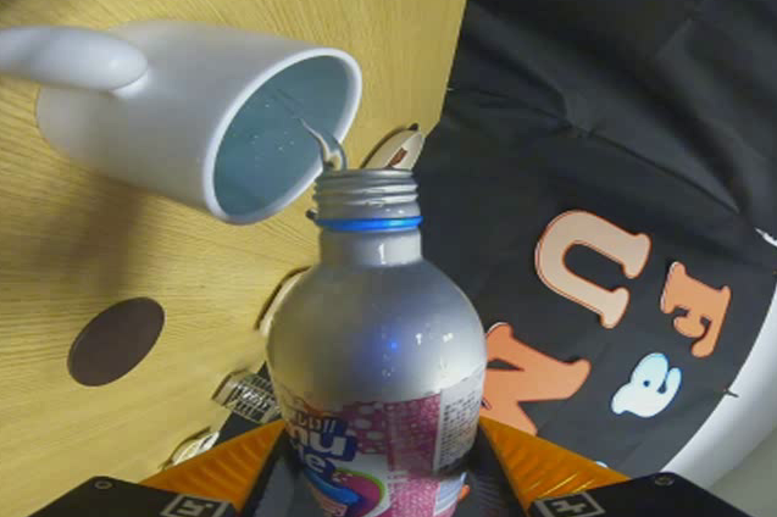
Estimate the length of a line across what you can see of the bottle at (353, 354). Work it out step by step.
True size ≈ 5.8 cm
Edges: (267, 354), (486, 354)
Size in the image = 486 - 267 = 219 px
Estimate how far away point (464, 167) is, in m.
0.956
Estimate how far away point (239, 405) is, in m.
0.572
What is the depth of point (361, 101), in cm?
46.7
